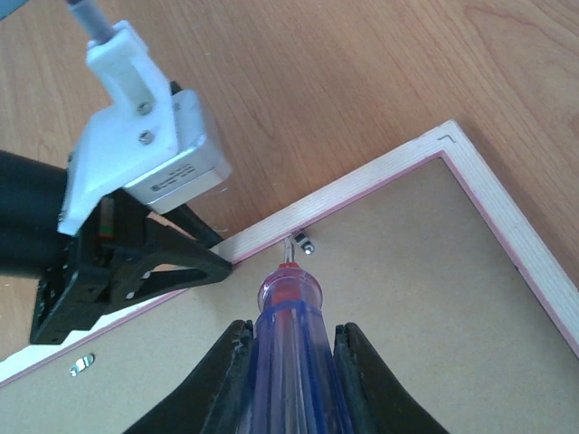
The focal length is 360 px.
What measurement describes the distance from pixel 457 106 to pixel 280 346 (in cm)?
21.8

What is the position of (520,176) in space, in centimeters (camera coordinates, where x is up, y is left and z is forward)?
(2.3, -14.0, 21.3)

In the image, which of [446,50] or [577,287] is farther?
[446,50]

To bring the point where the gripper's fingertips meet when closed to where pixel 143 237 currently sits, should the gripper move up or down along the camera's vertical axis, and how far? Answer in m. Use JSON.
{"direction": "up", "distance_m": 0.022}

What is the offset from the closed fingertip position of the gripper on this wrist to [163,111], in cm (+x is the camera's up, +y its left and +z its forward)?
(7.4, 5.1, 4.4)

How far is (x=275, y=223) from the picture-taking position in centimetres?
23.5

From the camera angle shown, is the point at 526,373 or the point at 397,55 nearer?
the point at 526,373

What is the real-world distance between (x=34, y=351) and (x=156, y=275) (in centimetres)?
14.8

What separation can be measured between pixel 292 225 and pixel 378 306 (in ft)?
0.239

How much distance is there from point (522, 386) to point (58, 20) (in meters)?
0.519

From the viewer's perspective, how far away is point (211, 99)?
29.4 centimetres

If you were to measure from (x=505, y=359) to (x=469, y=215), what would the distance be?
3.24 inches

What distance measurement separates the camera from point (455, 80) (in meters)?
0.238

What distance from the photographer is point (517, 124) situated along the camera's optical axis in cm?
22.0

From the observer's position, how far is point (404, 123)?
0.242 m

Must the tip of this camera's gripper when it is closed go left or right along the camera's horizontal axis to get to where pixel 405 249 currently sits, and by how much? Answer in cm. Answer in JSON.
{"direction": "right", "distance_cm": 7.0}

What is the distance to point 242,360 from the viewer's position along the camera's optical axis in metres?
0.072

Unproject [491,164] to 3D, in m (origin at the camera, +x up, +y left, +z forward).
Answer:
(0.032, -0.126, 0.219)

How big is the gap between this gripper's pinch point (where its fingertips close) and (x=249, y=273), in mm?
148

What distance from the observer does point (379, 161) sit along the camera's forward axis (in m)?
0.225

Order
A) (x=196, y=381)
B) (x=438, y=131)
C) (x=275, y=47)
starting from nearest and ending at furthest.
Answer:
1. (x=196, y=381)
2. (x=438, y=131)
3. (x=275, y=47)

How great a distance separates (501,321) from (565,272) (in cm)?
4.5

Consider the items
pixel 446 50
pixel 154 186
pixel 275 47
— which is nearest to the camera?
pixel 154 186

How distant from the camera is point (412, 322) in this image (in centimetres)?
20.7

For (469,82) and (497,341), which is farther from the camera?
(469,82)

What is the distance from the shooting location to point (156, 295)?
0.677 ft

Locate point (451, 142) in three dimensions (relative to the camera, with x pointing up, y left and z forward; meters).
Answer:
(0.044, -0.099, 0.215)
